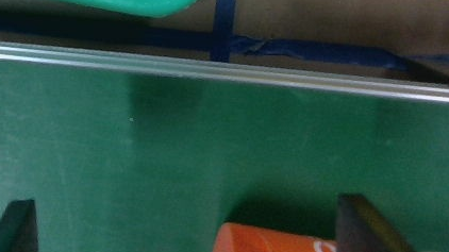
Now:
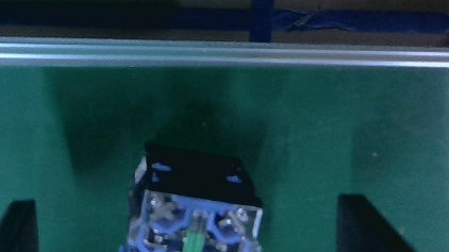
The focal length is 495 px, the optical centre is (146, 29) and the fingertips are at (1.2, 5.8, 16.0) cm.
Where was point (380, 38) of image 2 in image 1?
[326, 67]
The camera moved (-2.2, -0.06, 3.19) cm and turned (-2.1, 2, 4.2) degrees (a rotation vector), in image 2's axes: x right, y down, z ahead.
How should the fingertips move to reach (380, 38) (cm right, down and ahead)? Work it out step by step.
Match in image 1: (326, 67)
Lens distortion: small
With the camera's turn undone = (326, 67) rotated by (2.1, -2, -4.2) degrees = (308, 36)
Parallax in x = 308 − 380 = -72 px
Pixels from centre = 308 − 146 = 162 px
Depth = (focal length × move right − pixels from centre × move ahead) ÷ parallax = (495 × (-2.2) − 162 × 3.19) ÷ (-72) = (-1089 − 516.78) ÷ (-72) = -1605.78 ÷ (-72) = 22.3 cm
Right of the camera = (x − centre x) × depth ÷ focal length = (380 − 146) × 22.3 ÷ 495 = 10.5 cm
Down from the camera = (y − centre y) × depth ÷ focal length = (38 − 29) × 22.3 ÷ 495 = 0.4 cm
From the fingertips = (right, down, depth) − fingertips = (10.5, 0.4, 22.3) − (1.2, 5.8, 16.0) = (9.3, -5.4, 6.3) cm
Would the fingertips close on that exact spot? no
